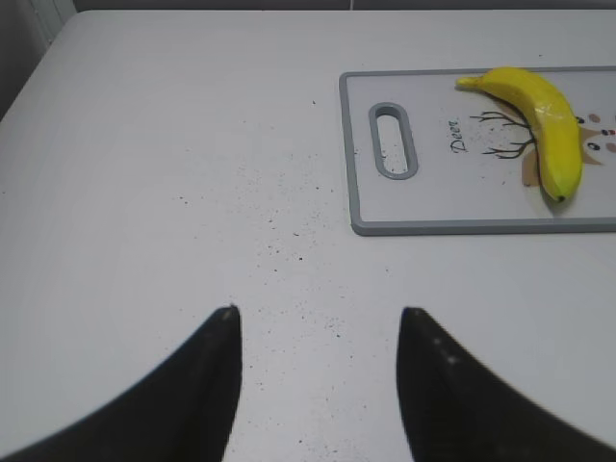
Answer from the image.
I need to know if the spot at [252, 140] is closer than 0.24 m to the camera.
no

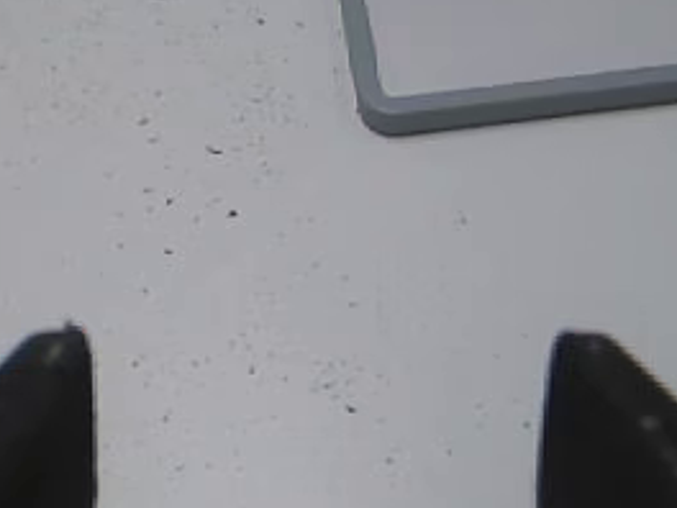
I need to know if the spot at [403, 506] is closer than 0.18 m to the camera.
no

